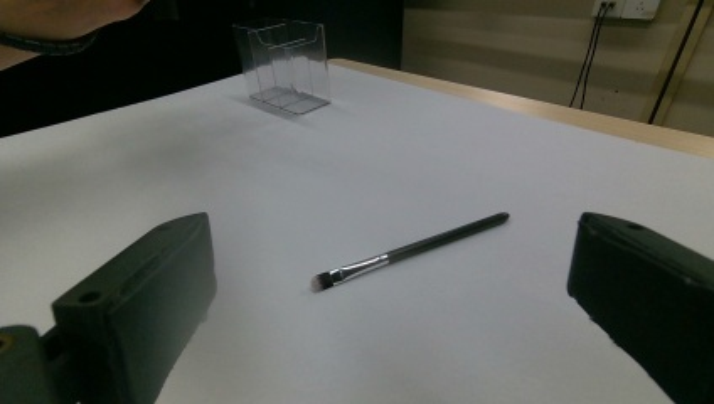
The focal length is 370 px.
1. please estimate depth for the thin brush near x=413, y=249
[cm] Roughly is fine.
around 25 cm
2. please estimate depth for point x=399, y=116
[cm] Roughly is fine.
around 45 cm
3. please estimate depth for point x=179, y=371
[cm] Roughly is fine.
around 20 cm
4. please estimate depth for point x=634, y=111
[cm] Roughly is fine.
around 128 cm
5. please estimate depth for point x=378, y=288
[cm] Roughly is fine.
around 23 cm
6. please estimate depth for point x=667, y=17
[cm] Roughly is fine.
around 111 cm
